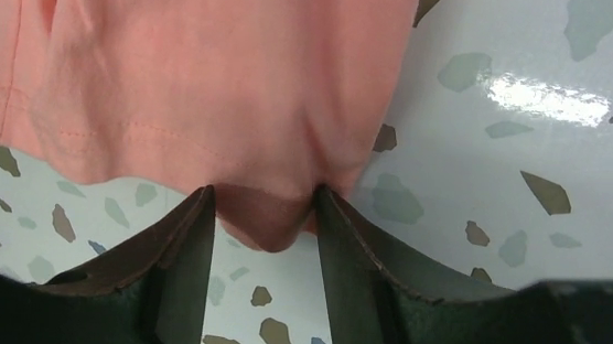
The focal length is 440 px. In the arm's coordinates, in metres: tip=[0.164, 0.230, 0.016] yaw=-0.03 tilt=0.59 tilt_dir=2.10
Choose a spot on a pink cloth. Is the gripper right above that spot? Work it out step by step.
Pink cloth: at (185, 32)
Where the gripper would land: (264, 196)
Error right in the picture ≈ -0.023 m
Error up in the picture ≈ 0.055 m
Picture right, in the arm's axes = (cos(yaw), sin(yaw)) = (cos(-0.03), sin(-0.03)) = (1.000, -0.030)
Picture up, in the arm's axes = (-sin(yaw), cos(yaw)) = (0.030, 1.000)
Move = error right × picture right + error up × picture up = -0.023 × (1.000, -0.030) + 0.055 × (0.030, 1.000) = (-0.021, 0.056) m
Target = tip + move = (0.164, 0.230) + (-0.021, 0.056) = (0.143, 0.286) m
Distance to move = √((-0.021)² + 0.056²) = 0.060 m
Lined up (within 0.02 m)? 0.060 ≥ 0.02, so no
